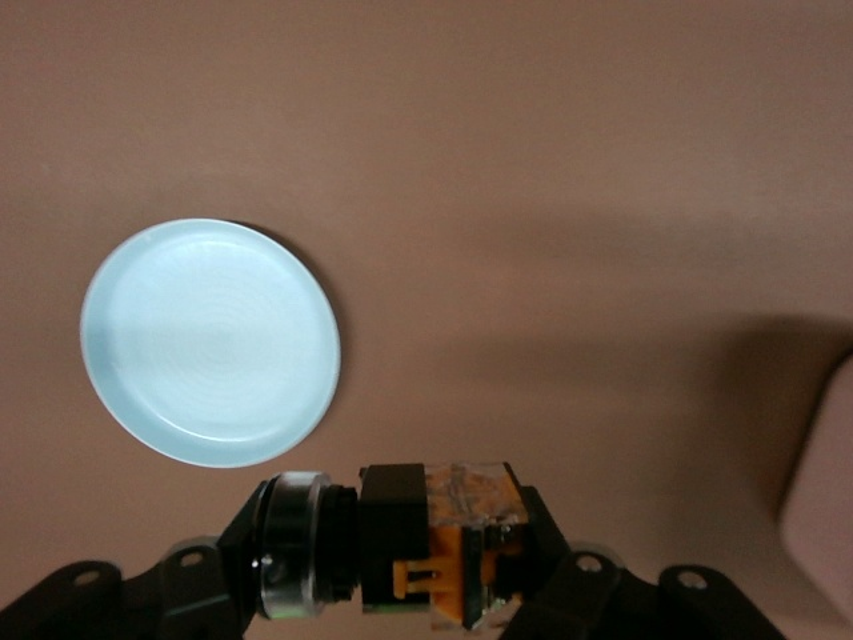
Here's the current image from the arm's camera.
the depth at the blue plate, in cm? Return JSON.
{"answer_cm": 38.2}

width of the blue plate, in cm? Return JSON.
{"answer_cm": 18.5}

